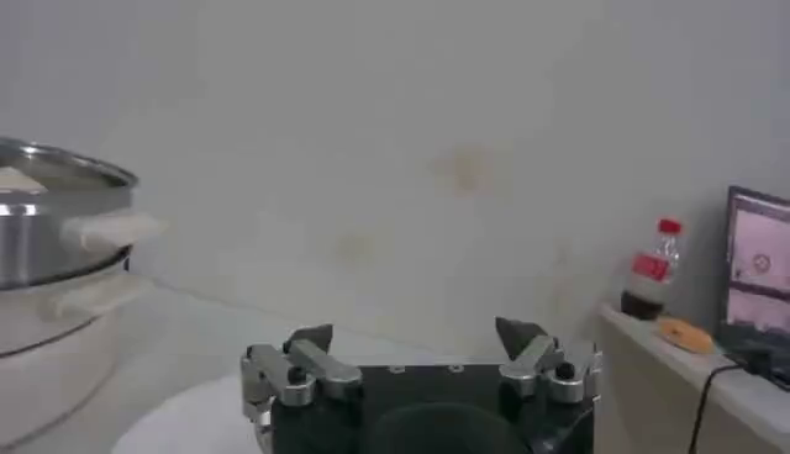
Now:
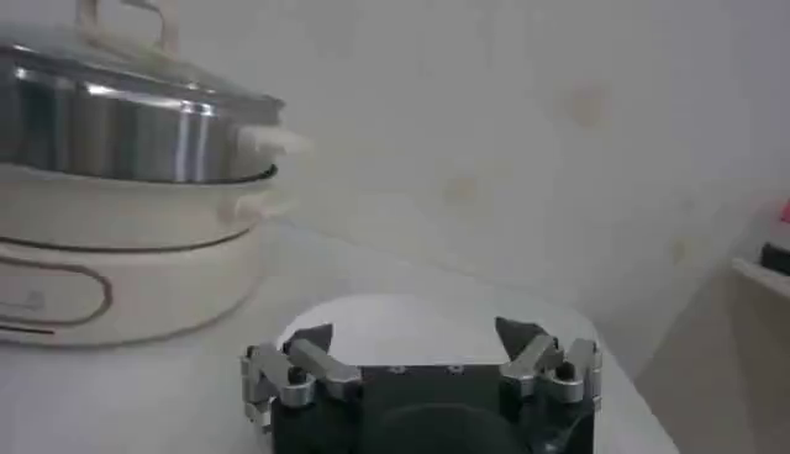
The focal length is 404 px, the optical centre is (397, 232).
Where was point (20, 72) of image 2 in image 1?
out of view
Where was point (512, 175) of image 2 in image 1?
[398, 236]
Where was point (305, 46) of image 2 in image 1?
[186, 108]
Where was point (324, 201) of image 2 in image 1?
[209, 265]
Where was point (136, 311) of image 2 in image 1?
out of view
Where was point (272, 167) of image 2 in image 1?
[122, 250]
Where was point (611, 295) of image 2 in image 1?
[498, 345]
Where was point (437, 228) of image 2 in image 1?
[328, 289]
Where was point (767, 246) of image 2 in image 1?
[625, 294]
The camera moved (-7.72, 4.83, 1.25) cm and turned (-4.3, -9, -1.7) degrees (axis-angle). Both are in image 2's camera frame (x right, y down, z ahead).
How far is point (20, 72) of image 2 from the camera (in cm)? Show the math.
Match in image 1: out of view, so can't triangulate
Depth by eye ~ 25.2 cm
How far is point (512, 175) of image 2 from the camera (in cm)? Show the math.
Match in image 1: (398, 236)
Lens distortion: small
Corrected for the turn = (398, 236) rotated by (4.3, 9, 1.7) degrees = (462, 206)
Parallax in x = 462 - 512 = -50 px
Pixels from centre = 462 - 397 = 65 px
Depth = (focal length * move right - pixels from centre * move ahead) / parallax = (404 * (-7.72) - 65 * 1.25) / (-50) = (-3118.88 - 81.25) / (-50) = -3200.13 / (-50) = 64.0 cm
